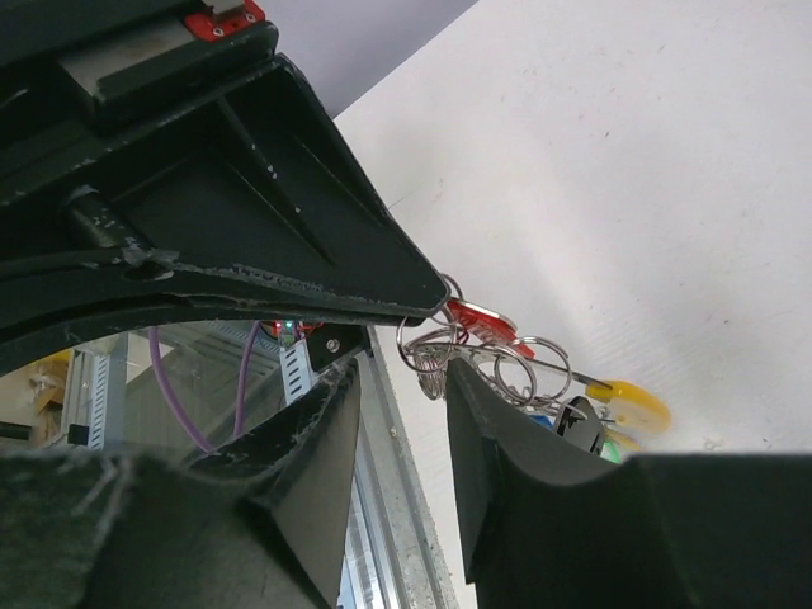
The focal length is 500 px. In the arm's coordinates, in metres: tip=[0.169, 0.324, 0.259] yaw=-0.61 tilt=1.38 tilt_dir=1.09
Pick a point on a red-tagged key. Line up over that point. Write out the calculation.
Red-tagged key: at (486, 324)
Going straight down, the gripper lands at: (598, 470)
Gap right in the image ≈ 0.021 m (as if seen from straight overhead; perspective puts the point's pixel left of the landing spot)
Gap up in the image ≈ 0.015 m
Image right, in the arm's axes = (cos(yaw), sin(yaw)) = (cos(-0.61), sin(-0.61)) = (0.820, -0.573)
Image up, in the arm's axes = (-sin(yaw), cos(yaw)) = (0.573, 0.820)
Move = gap right * image right + gap up * image up = 0.021 * (0.820, -0.573) + 0.015 * (0.573, 0.820) = (0.026, 0.000) m
New position = tip + move = (0.169, 0.324) + (0.026, 0.000) = (0.195, 0.324) m
Length of the move = sqrt(0.026^2 + 0.000^2) = 0.026 m
Lined up before moving (within 0.02 m)? 0.026 >= 0.02, so no
